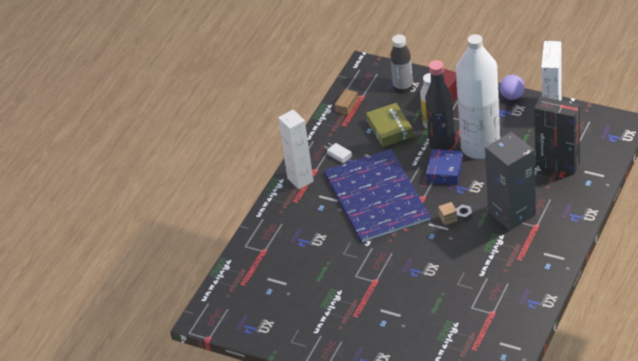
Comparing how far the surface at (314, 26) and the block located at (346, 101) are from the camera, the nearer is the block located at (346, 101).
From the viewpoint of this photo, the surface at (576, 89) is 5.27 metres away.
The camera sees the bottle located at (477, 98) at a depth of 3.86 metres.
Of the surface at (497, 174) and the surface at (26, 123), the one nearer the lens is the surface at (497, 174).
The front-to-back separation from the box located at (557, 134) back to the surface at (180, 59) is 1.69 metres.
As the crow flies, the block located at (346, 101) to the surface at (180, 59) is 1.51 metres.
Looking through the camera, the surface at (519, 207) is about 3.79 metres away.
